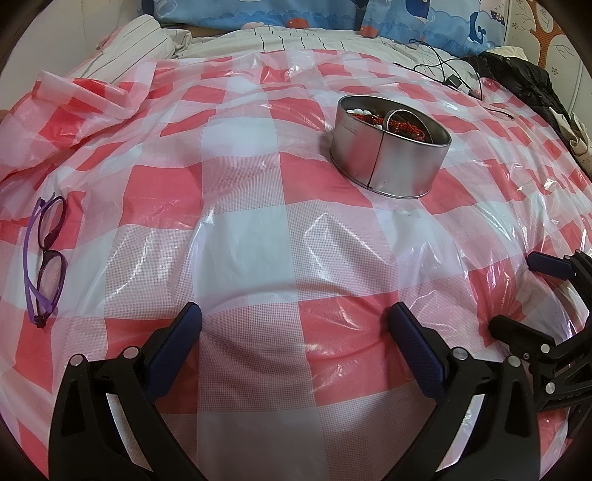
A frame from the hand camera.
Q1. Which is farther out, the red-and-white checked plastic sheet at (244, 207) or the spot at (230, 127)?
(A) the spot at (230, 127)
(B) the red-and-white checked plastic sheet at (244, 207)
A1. (A) the spot at (230, 127)

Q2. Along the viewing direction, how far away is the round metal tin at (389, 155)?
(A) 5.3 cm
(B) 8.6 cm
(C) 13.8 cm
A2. (C) 13.8 cm

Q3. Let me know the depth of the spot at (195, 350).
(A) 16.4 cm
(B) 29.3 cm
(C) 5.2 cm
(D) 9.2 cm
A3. (D) 9.2 cm

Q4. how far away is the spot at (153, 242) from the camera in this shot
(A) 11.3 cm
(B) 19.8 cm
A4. (A) 11.3 cm

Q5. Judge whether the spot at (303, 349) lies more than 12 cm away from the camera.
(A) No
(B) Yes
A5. (A) No

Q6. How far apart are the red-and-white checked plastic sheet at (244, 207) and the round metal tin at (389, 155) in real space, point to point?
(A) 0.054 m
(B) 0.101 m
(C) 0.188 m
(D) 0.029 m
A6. (B) 0.101 m

